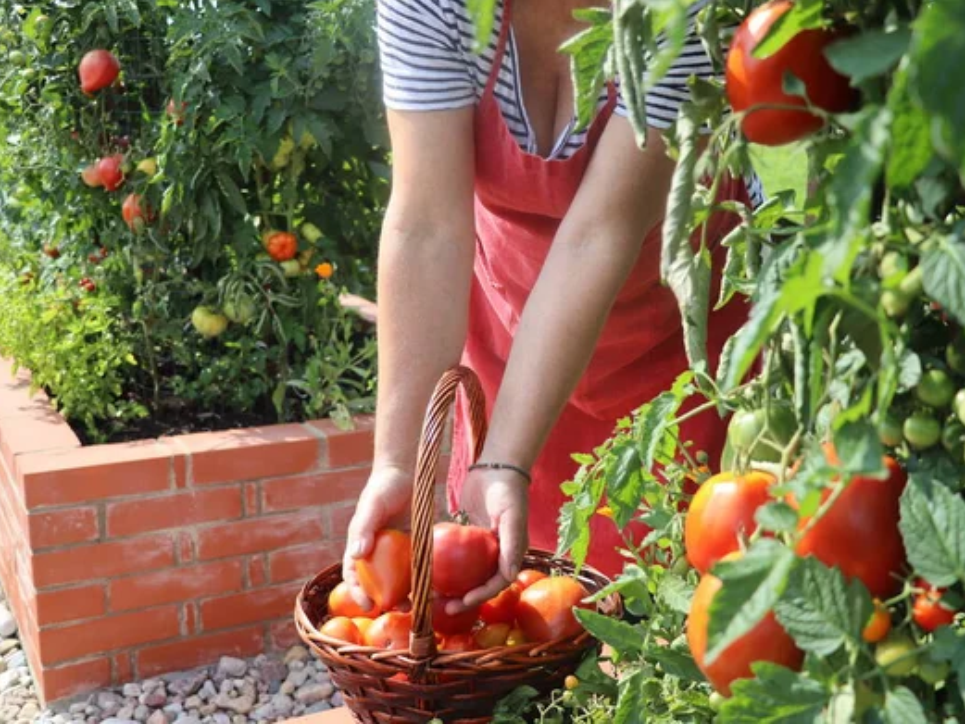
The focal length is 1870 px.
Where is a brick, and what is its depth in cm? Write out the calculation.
Position in the image: (95, 473)
Endpoints: (23, 482), (171, 463)
Size in pixels = sqrt((171 - 23)^2 + (482 - 463)^2) = 149 px
Physical size ≈ 24.3 cm
Distance = focal length * physical size / size in pixels = 1870 * 24.3 / 149 = 305.0 cm
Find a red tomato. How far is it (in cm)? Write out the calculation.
Position in the image: (862, 530)
Endpoints: (864, 478), (867, 589)
Size in pixels = sqrt((867 - 864)^2 + (589 - 478)^2) = 111 px
Physical size ≈ 7.6 cm
Distance = focal length * physical size / size in pixels = 1870 * 7.6 / 111 = 128.0 cm
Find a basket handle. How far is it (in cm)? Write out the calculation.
Position in the image: (428, 491)
Endpoints: (410, 650), (458, 365)
Size in pixels = sqrt((458 - 410)^2 + (650 - 365)^2) = 289 px
Physical size ≈ 29.2 cm
Distance = focal length * physical size / size in pixels = 1870 * 29.2 / 289 = 188.9 cm
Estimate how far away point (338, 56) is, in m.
3.364
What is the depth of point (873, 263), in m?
1.239
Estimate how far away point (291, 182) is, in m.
3.520
